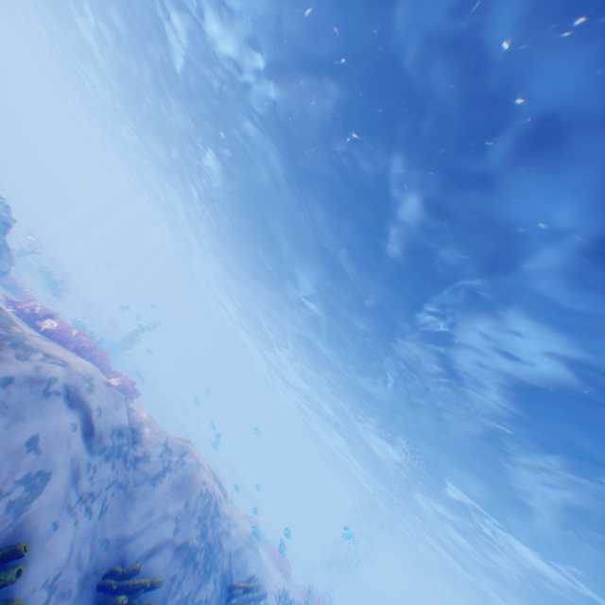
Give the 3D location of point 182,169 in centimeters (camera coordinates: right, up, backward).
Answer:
(-991, 1101, -2508)

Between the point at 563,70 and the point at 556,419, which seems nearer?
the point at 563,70

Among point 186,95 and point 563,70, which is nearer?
point 563,70

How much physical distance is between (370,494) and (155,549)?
4431 centimetres

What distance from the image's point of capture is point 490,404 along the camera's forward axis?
12.5m

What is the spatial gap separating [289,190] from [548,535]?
68.8 ft

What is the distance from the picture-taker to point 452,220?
9156mm

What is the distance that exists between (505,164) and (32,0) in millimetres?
48637

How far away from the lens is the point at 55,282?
2245cm

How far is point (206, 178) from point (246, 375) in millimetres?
61112

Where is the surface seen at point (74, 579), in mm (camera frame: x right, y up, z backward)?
(-3157, -3824, -4184)

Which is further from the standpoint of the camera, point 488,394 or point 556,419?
point 488,394

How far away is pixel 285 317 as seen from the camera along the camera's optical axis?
87.0ft

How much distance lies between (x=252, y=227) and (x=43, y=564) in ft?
62.5

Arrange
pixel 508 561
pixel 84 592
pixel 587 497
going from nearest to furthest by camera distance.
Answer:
1. pixel 84 592
2. pixel 587 497
3. pixel 508 561

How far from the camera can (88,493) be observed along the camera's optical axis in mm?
4613

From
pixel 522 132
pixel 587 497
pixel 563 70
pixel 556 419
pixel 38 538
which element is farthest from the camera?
pixel 587 497

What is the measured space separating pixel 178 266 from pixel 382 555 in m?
80.2

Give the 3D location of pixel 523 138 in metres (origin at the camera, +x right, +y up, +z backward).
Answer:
(4.91, 3.64, -6.72)

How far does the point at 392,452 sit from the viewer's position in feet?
82.0

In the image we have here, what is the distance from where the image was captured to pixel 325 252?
15586mm

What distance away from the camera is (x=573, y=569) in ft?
48.2

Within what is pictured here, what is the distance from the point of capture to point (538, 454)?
12.0 meters
